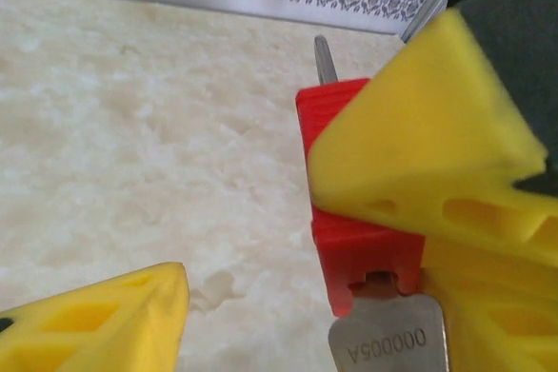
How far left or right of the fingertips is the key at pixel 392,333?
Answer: 1.8cm right
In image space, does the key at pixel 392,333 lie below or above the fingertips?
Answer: below
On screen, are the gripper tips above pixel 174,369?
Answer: yes
